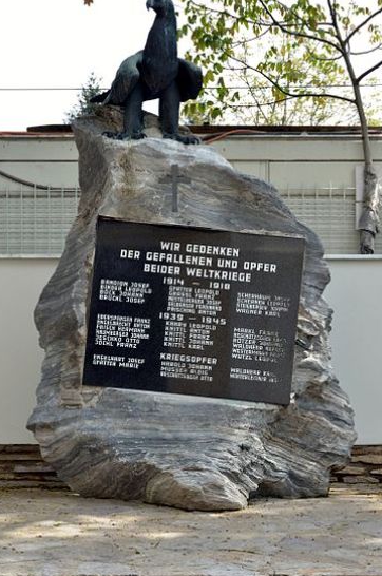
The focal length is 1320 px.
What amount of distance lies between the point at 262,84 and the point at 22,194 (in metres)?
10.8

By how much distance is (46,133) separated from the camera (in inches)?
593

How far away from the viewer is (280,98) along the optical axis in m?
16.7

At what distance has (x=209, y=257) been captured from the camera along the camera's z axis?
373 inches

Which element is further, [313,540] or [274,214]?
[274,214]

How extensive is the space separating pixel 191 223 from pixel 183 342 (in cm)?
89

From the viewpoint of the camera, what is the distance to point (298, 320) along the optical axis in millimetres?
9479

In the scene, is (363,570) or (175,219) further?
(175,219)

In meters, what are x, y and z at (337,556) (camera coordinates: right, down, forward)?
(0.77, 1.41, 6.91)

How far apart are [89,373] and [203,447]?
994mm

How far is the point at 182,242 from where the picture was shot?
9483 millimetres

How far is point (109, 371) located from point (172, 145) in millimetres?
1819

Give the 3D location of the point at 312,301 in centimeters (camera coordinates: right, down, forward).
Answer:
(89, 10, 962)

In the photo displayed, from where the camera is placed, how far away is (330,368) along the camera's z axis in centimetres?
961

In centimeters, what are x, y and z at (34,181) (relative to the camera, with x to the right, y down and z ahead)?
(-168, -114, 1412)

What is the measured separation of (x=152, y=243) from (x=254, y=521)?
2356 millimetres

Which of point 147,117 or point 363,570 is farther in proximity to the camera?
point 147,117

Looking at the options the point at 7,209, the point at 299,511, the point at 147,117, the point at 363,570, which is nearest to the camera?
the point at 363,570

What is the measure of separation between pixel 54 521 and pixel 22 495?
5.08 ft

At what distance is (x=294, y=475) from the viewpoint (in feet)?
30.1

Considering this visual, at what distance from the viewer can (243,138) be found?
1457 centimetres

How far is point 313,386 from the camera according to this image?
9372mm

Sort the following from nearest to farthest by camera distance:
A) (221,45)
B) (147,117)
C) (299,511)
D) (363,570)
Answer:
(363,570), (299,511), (147,117), (221,45)
